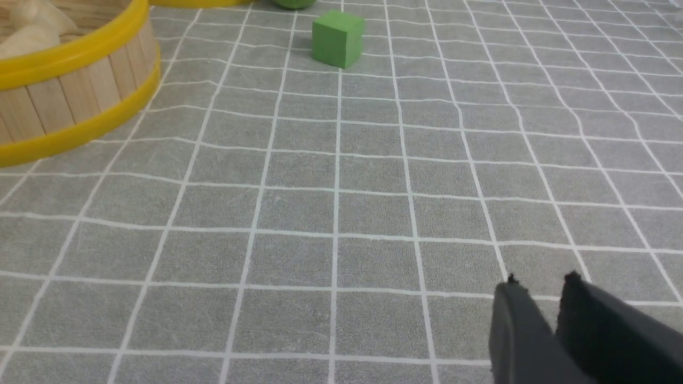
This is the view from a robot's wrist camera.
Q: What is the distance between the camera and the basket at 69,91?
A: 30.6 centimetres.
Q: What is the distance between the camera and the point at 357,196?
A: 31.1 centimetres.
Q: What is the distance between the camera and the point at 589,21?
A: 56.6 centimetres.
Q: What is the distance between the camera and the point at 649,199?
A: 33.2 centimetres.
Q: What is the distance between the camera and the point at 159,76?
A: 39.2 centimetres.
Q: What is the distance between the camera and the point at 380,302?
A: 25.1 centimetres.
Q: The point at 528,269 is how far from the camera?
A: 27.6 centimetres.
